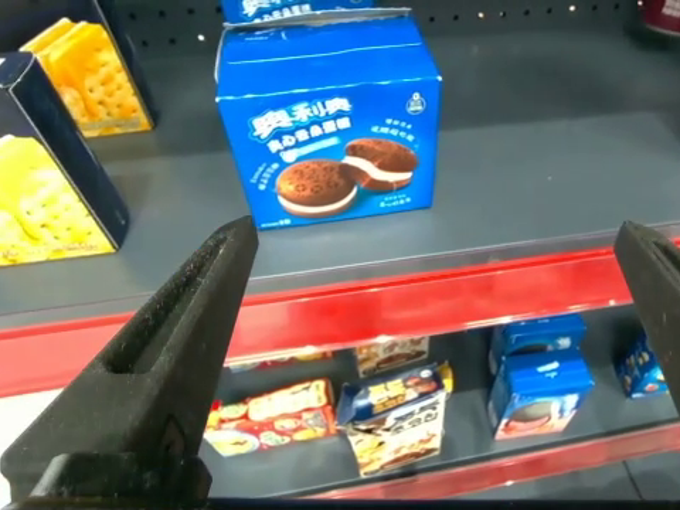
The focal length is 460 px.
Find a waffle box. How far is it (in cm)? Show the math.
Pixel: (329, 77)
Edge pixels: (225, 130), (438, 101)
Size in the image = √((438 − 225)² + (130 − 101)²) = 215 px
Actual size ≈ 10.8 cm
Distance from the camera = focal length × actual size ÷ size in the image = 460 × 10.8 ÷ 215 = 23.1 cm
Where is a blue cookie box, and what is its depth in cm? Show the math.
Pixel: (641, 376)
Edge pixels: (629, 350), (649, 396)
Size in the image = √((649 − 629)² + (396 − 350)²) = 50 px
Actual size ≈ 6.7 cm
Distance from the camera = focal length × actual size ÷ size in the image = 460 × 6.7 ÷ 50 = 61.6 cm
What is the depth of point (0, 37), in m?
0.29
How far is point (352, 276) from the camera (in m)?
0.26
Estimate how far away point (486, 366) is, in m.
0.67
